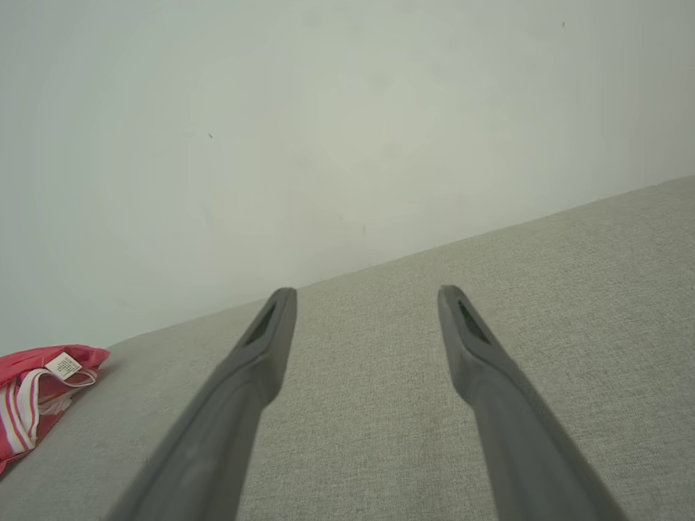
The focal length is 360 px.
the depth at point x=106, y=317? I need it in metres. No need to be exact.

approx. 0.86 metres

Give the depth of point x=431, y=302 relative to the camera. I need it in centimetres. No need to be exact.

approx. 34 centimetres

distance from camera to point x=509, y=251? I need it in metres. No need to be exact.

approx. 0.37 metres

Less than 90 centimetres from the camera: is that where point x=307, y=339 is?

yes

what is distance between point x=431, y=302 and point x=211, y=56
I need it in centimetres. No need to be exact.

approx. 53 centimetres

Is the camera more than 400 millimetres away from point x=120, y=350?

yes

